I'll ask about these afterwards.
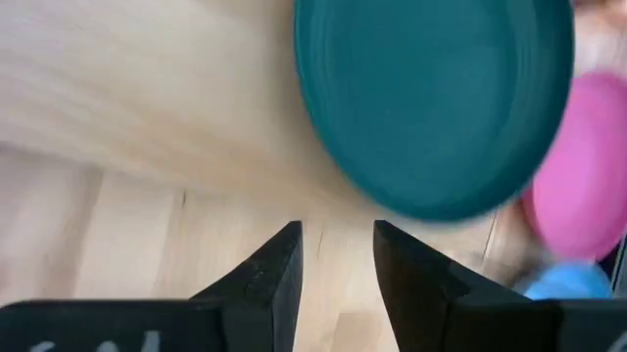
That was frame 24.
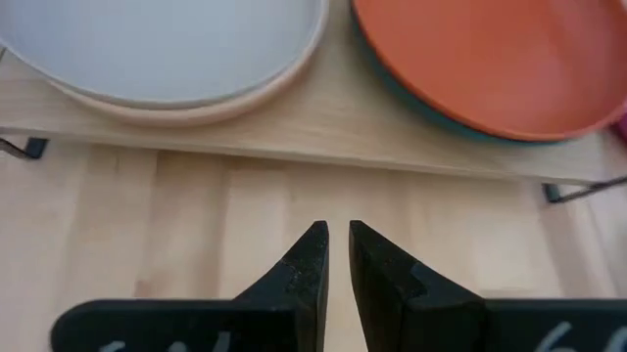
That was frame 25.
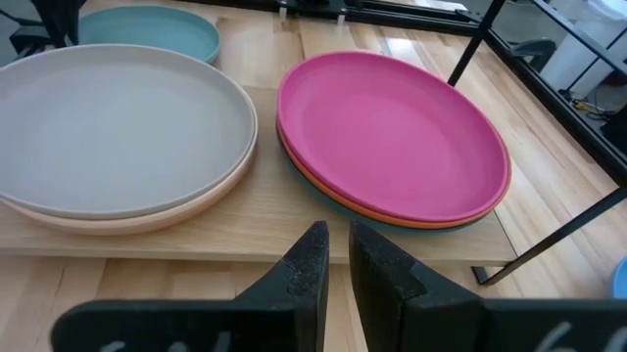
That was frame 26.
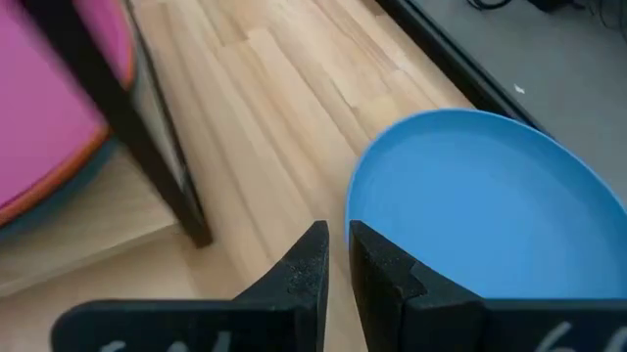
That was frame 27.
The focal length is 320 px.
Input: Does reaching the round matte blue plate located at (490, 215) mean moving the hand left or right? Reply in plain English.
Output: Confirmed: right.
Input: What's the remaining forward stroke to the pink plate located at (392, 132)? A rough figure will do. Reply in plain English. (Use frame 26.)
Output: I'd say 19 cm.
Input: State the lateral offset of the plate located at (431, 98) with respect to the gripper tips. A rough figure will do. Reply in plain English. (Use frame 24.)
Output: About 6 cm to the right, I think.
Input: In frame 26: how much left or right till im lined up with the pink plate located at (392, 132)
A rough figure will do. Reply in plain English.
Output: Close to 6 cm to the right.
